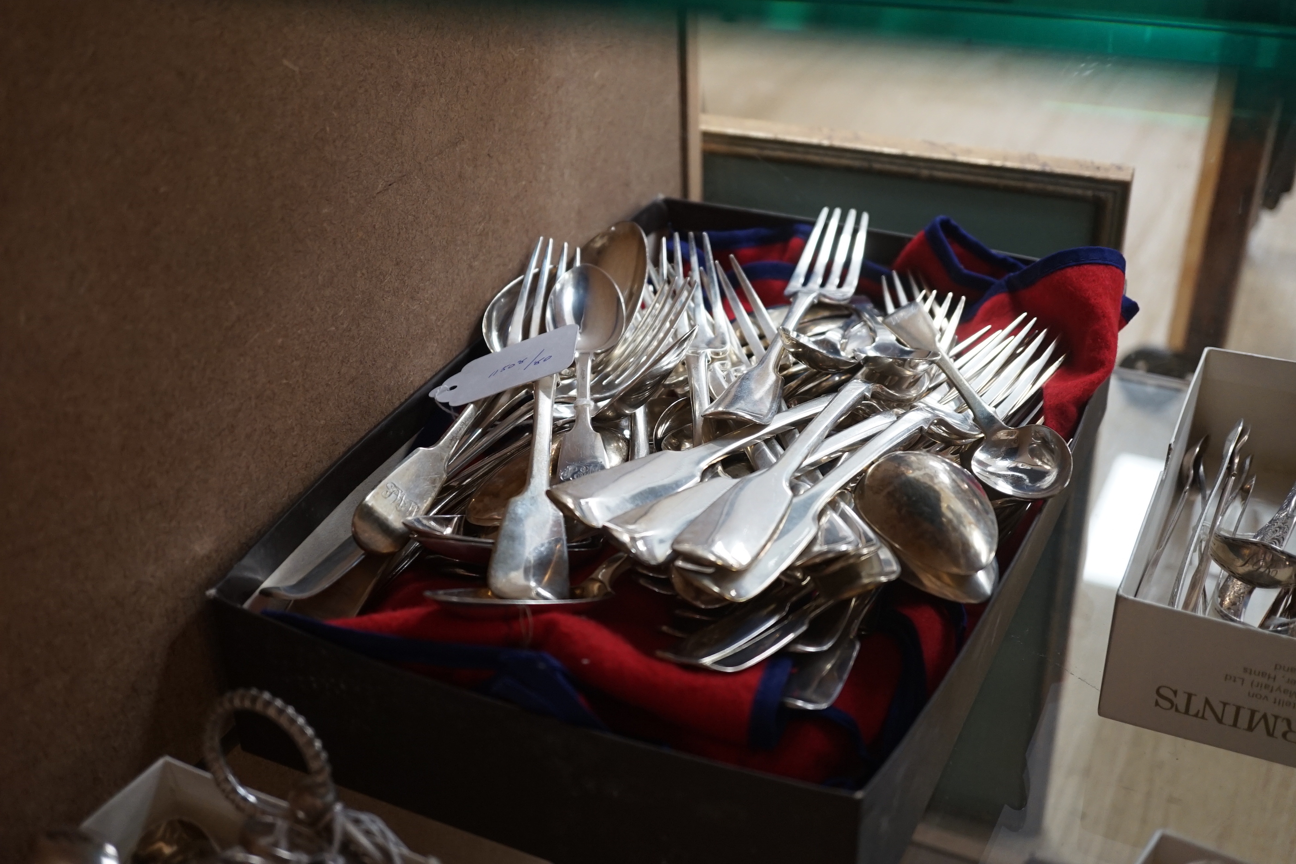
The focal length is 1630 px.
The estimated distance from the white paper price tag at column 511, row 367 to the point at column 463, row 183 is 8.9 centimetres.
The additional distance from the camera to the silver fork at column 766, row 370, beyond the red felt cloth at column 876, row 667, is 8.8 centimetres.
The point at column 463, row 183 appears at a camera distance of 68.3 centimetres.
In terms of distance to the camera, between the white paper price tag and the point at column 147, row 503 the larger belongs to the white paper price tag.
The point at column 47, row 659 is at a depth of 50.8 centimetres.
